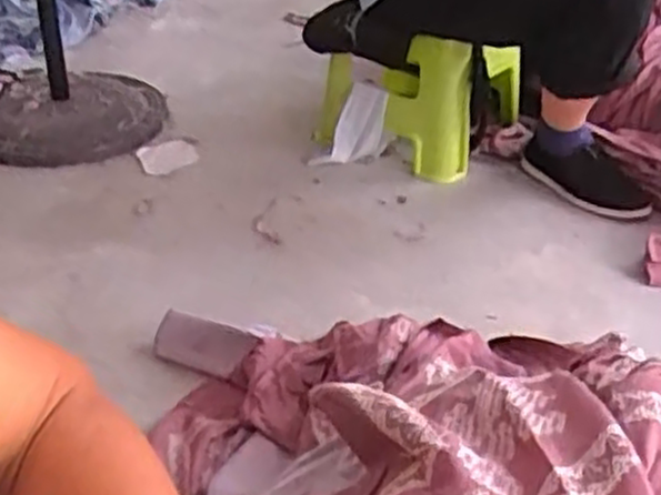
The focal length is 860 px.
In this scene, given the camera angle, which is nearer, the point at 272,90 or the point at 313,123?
the point at 313,123

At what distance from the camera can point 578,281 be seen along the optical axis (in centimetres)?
127.3

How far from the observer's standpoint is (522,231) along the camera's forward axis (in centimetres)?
139.9

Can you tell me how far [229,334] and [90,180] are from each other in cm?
54.6

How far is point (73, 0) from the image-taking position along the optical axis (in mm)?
2019

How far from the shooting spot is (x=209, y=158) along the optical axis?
154.9 cm

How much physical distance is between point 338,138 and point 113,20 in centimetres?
88.5

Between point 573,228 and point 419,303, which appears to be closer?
point 419,303

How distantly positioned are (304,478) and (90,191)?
969 millimetres

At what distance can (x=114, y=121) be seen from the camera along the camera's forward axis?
5.218ft

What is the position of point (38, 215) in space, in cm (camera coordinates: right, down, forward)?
(-46.8, -5.1, 137.1)

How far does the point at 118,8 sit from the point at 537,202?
1.178 metres

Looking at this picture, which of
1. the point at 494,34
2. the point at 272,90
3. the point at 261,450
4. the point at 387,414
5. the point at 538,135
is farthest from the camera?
the point at 272,90

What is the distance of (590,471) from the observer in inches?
16.12

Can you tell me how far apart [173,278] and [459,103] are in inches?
22.56

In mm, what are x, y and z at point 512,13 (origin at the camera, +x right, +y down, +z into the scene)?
(278, -356, 1307)

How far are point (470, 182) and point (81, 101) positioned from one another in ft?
2.488

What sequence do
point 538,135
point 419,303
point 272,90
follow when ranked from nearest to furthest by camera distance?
point 419,303, point 538,135, point 272,90

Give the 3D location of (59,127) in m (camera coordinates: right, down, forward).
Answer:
(-0.505, -0.225, 1.593)

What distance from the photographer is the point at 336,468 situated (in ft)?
1.933

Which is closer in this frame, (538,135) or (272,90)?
(538,135)

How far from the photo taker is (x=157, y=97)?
1708 millimetres

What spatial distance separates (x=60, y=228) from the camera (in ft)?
4.459
